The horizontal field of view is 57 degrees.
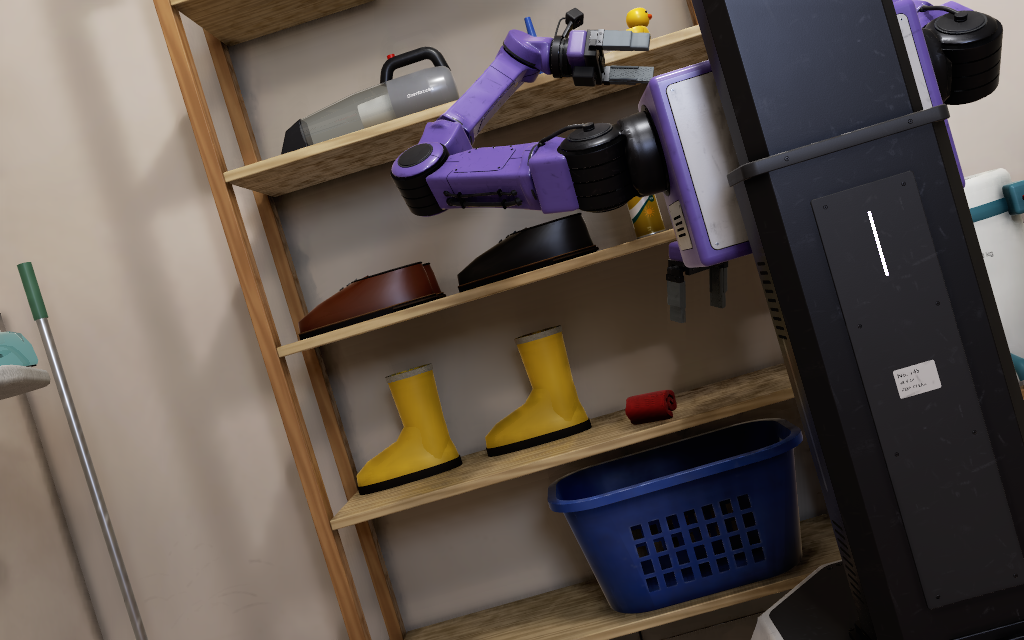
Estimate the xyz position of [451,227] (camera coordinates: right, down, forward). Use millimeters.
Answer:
(-132, -202, 2068)

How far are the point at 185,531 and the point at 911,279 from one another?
167.9 cm

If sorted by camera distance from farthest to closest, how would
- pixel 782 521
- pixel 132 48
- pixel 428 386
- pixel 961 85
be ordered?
1. pixel 132 48
2. pixel 428 386
3. pixel 782 521
4. pixel 961 85

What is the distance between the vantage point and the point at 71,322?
2113 mm

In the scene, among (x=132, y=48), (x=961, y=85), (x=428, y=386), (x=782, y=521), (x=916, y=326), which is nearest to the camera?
(x=916, y=326)

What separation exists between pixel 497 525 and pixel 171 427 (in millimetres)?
758

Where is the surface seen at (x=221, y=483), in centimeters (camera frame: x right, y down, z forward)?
(-64.8, 36.5, 211.4)

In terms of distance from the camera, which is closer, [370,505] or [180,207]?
[370,505]

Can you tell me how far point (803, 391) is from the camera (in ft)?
3.511

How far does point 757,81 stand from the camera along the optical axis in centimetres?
104.3

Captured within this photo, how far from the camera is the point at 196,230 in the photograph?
209.2 cm

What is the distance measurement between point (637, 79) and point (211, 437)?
1214mm

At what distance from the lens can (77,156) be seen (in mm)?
2096

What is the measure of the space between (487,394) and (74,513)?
3.182 ft

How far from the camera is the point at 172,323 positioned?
2103 mm

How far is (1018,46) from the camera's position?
2000 millimetres

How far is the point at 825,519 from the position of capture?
2.013 metres

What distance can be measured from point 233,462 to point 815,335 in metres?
1.466

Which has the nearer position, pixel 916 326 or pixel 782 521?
pixel 916 326

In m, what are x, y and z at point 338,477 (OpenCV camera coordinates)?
(-0.385, 0.349, 2.102)

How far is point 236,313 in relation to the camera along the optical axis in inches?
82.53

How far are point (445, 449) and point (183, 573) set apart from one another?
0.694 metres
